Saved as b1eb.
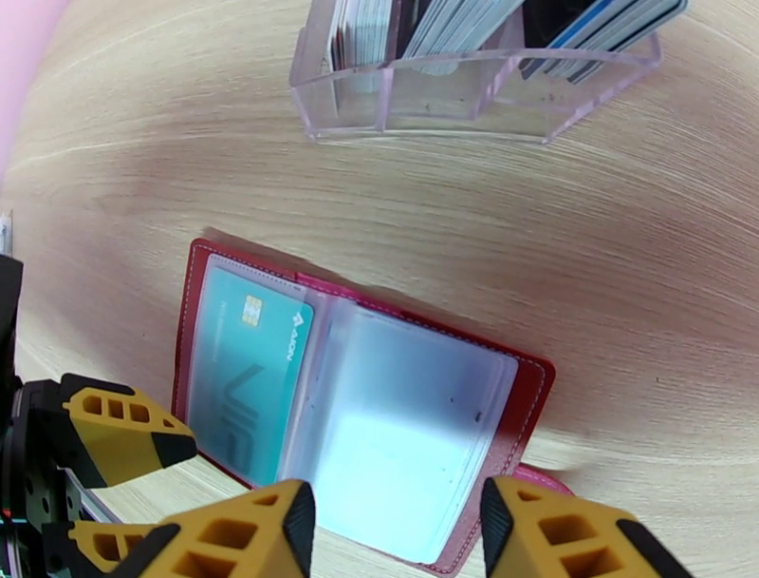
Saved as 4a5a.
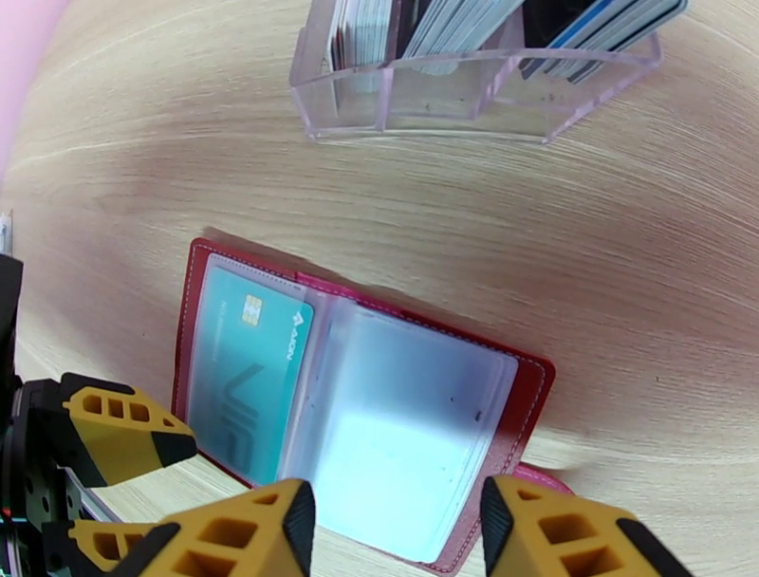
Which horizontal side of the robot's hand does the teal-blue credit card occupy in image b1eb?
left
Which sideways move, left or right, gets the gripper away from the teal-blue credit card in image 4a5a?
right
